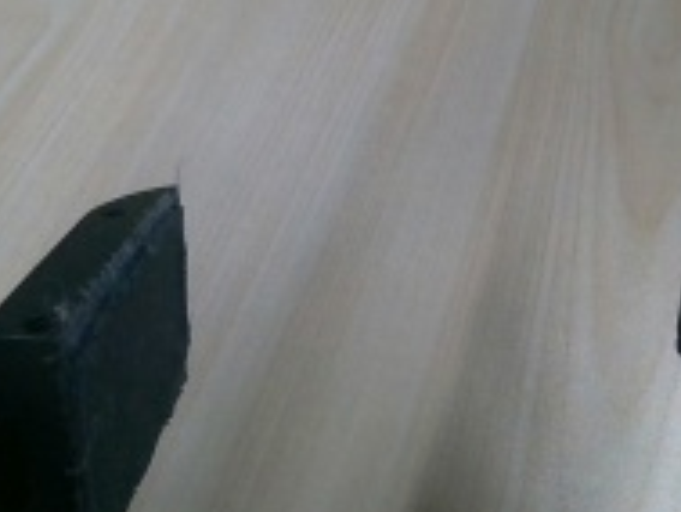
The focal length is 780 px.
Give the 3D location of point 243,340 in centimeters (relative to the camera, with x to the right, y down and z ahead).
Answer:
(-2.0, 1.7, 16.3)

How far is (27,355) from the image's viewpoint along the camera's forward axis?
0.070 meters

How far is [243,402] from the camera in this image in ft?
0.516

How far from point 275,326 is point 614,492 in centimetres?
7.3

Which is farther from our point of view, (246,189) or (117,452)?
(246,189)

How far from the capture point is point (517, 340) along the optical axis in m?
0.161

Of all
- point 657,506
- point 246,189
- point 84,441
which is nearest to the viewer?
point 84,441

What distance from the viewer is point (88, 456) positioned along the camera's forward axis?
7.4 centimetres

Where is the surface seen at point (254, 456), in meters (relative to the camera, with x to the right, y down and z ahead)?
(-0.016, 0.037, 0.152)

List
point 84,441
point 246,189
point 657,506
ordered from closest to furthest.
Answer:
point 84,441, point 657,506, point 246,189

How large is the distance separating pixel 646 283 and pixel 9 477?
0.134 m

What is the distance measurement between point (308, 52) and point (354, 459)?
10.5cm

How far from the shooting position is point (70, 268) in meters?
0.081

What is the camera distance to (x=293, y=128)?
19.0cm

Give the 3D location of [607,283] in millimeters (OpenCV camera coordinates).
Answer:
(57, 6, 166)

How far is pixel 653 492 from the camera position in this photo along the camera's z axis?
146 millimetres

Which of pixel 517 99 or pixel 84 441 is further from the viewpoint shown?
pixel 517 99

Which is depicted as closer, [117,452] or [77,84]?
[117,452]

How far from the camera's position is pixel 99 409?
76mm

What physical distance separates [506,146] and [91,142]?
0.328ft

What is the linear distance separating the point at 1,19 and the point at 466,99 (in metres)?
0.128

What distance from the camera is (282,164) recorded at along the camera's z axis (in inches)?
7.27

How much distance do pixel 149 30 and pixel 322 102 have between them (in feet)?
0.175
